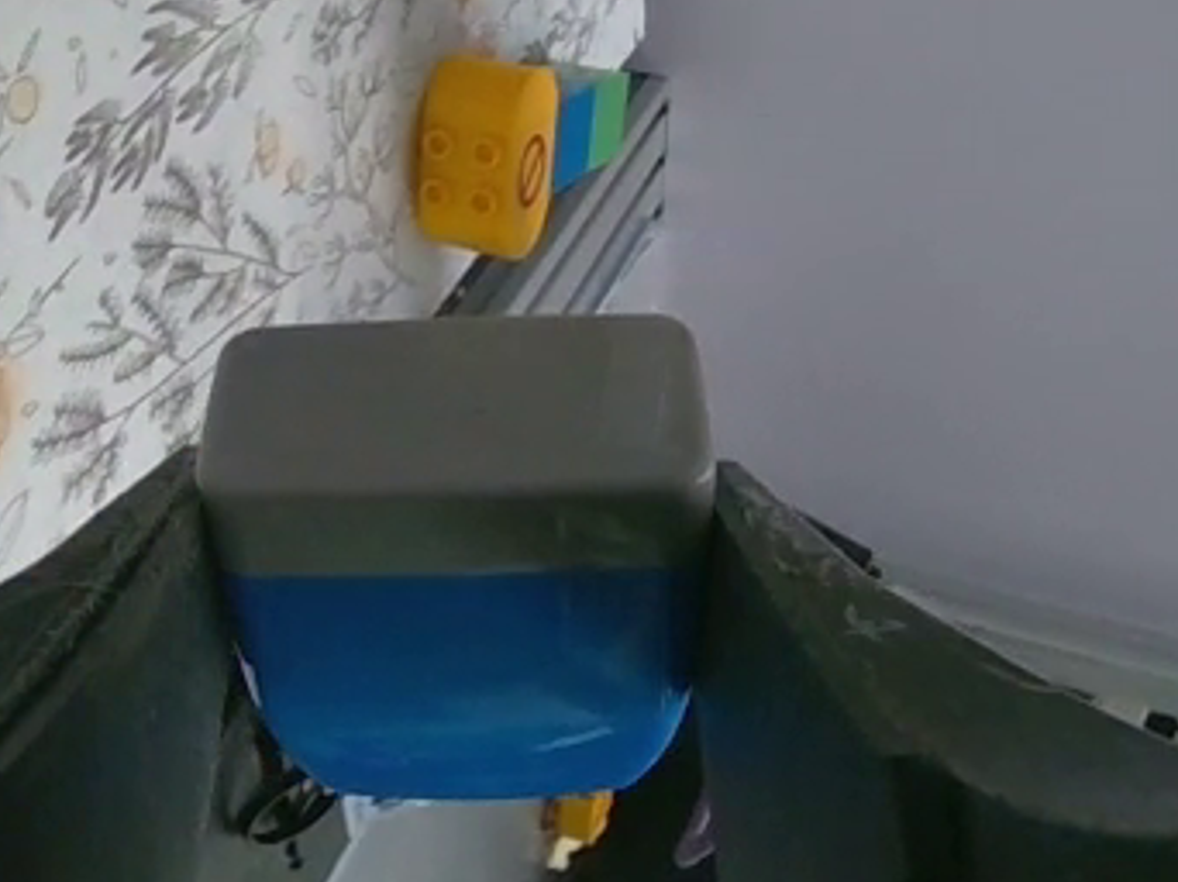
Question: The block at (487,101) width in millimeters? A rough figure will do. Tell me briefly.
Answer: The block at (487,101): about 43 mm.

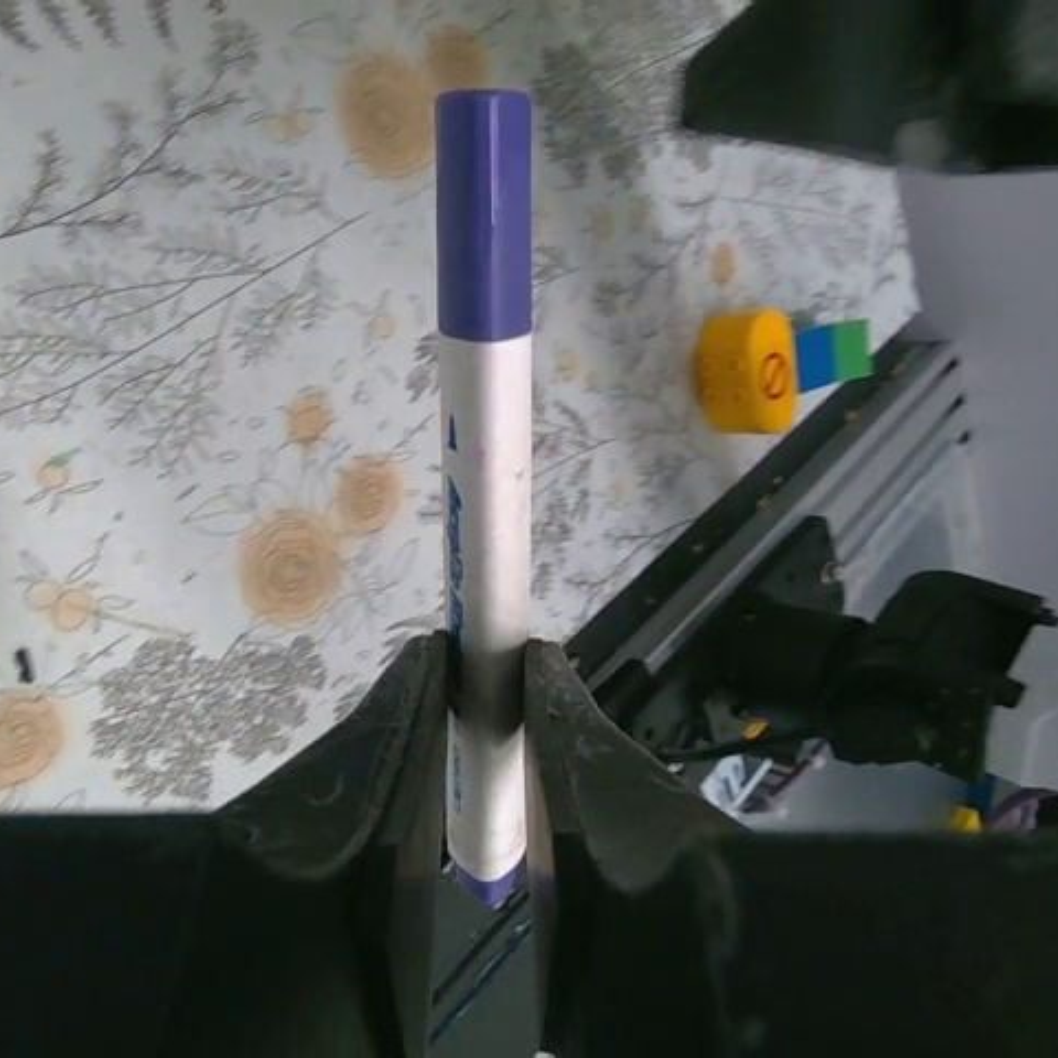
Question: The marker at (481,120) width in millimeters? A rough figure will do. Tell me briefly.
Answer: The marker at (481,120): about 12 mm.

